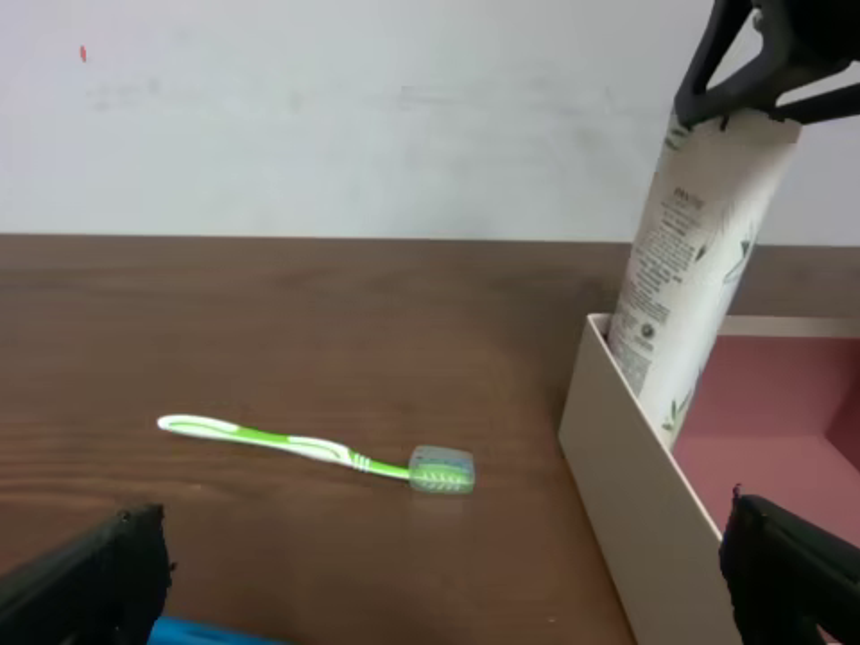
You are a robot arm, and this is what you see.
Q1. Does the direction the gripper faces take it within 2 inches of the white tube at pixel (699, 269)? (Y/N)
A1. N

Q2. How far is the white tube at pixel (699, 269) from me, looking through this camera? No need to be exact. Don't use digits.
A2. Ten inches

